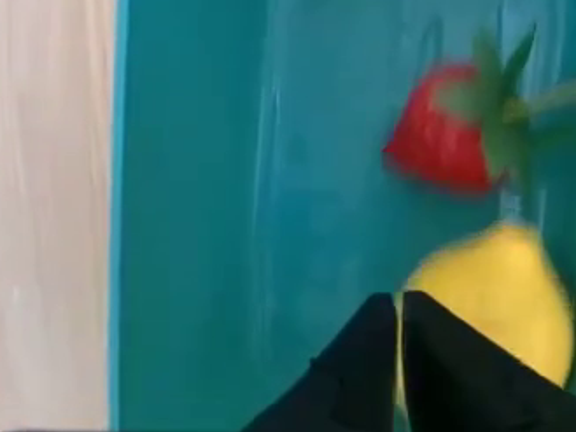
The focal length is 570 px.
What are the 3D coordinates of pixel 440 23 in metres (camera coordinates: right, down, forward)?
(0.042, -0.052, 0.151)

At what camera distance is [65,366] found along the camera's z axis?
19.4 cm

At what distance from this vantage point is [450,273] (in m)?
0.127

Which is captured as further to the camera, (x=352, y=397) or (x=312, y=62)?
(x=312, y=62)

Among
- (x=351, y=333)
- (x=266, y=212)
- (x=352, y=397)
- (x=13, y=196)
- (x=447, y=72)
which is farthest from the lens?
(x=13, y=196)

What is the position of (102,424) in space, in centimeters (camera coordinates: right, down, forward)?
(-6.1, 6.9, 19.4)

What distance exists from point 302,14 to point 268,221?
5.9 centimetres

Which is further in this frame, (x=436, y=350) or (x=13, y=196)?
(x=13, y=196)

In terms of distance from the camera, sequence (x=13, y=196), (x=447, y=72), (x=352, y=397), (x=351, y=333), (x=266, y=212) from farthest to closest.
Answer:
(x=13, y=196)
(x=266, y=212)
(x=447, y=72)
(x=351, y=333)
(x=352, y=397)

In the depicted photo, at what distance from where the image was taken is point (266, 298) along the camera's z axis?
171 millimetres

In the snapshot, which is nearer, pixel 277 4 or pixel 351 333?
pixel 351 333

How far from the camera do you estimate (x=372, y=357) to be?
0.075 metres

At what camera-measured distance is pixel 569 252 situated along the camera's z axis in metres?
0.143

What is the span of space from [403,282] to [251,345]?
0.050 m

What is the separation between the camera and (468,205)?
154 millimetres

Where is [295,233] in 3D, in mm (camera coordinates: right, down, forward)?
(3, 5, 167)

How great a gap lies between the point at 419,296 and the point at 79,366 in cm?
13.6

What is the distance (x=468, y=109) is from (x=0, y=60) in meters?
0.143

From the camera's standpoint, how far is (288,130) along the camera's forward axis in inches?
6.47

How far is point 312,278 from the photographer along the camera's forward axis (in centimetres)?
16.8

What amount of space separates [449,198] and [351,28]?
54 millimetres

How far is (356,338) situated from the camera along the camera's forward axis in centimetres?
8.3

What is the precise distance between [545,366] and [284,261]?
78mm
